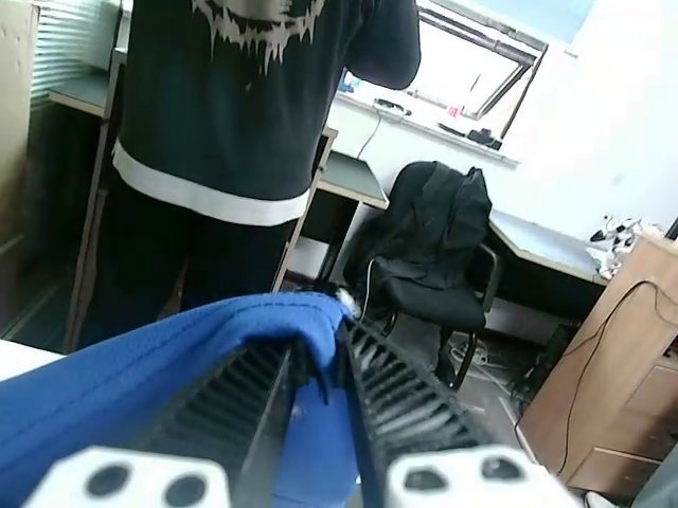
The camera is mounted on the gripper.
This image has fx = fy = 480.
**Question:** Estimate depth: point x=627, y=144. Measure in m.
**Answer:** 2.33

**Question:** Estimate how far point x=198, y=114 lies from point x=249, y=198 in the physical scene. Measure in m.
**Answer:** 0.15

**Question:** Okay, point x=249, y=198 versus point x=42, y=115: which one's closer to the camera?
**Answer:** point x=249, y=198

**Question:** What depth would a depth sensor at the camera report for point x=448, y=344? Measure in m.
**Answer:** 2.14

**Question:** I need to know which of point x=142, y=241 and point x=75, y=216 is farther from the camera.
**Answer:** point x=75, y=216

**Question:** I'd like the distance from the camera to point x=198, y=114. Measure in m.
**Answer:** 0.72

